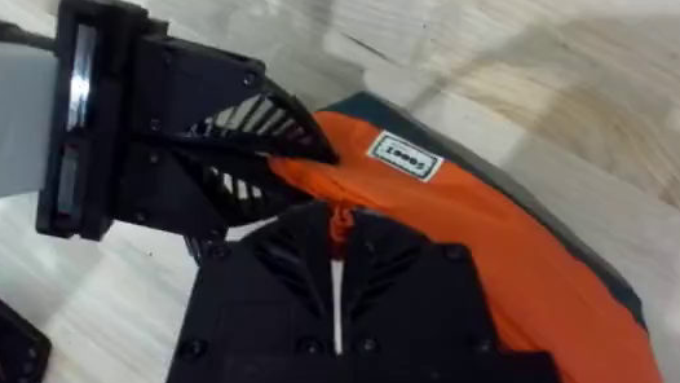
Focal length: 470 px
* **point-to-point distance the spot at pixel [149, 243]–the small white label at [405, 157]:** 24.1 centimetres.
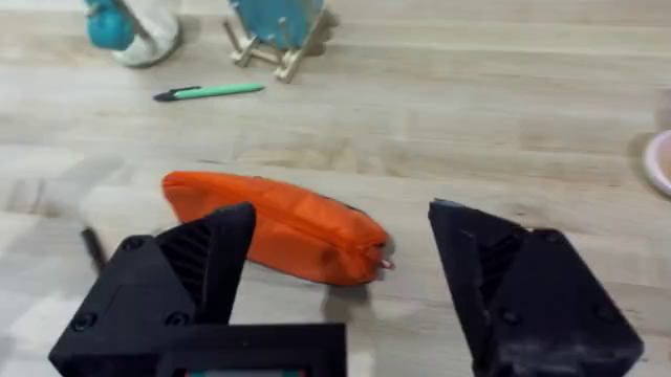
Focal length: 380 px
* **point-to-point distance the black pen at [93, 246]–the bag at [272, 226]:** 24.2 centimetres.
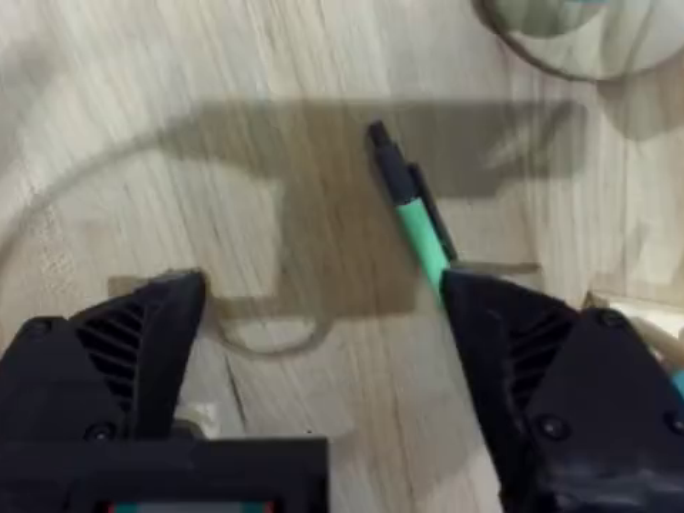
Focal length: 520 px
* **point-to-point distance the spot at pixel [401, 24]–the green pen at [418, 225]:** 7.6 centimetres.
